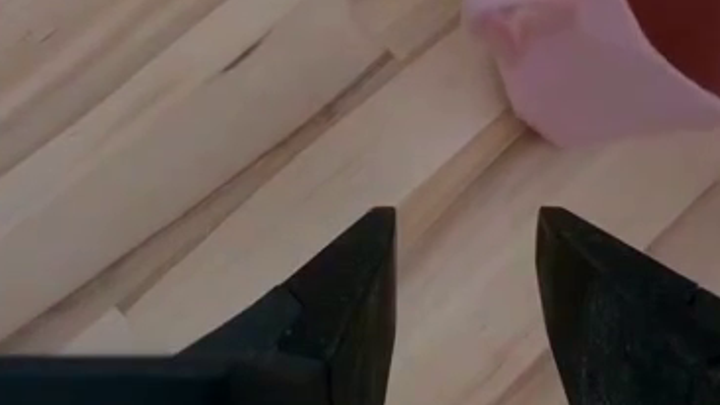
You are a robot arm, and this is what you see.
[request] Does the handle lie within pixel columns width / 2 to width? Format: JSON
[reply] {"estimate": "yes"}
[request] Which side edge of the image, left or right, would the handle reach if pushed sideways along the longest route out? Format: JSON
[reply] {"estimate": "left"}
